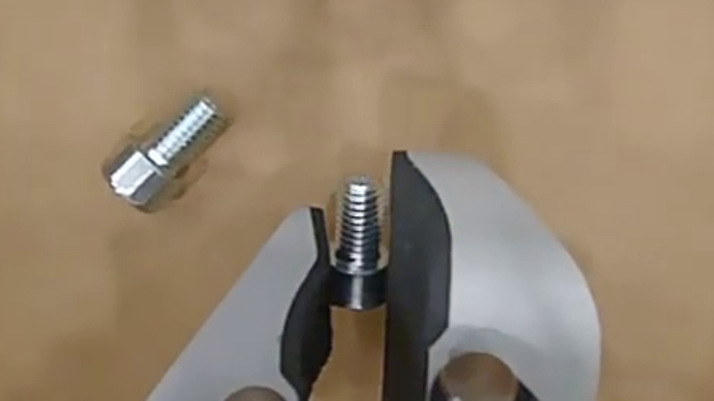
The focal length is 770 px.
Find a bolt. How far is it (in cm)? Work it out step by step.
Location: (357, 255)
Endpoints: (357, 175), (357, 311)
Apparent span = 311 - 175 = 136 px
True span ≈ 2.1 cm
Distance from the camera = focal length · true span / apparent span = 770 · 2.1 / 136 = 11.9 cm
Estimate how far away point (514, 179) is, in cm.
14.6
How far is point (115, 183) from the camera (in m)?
0.135
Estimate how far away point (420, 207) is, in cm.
11.1
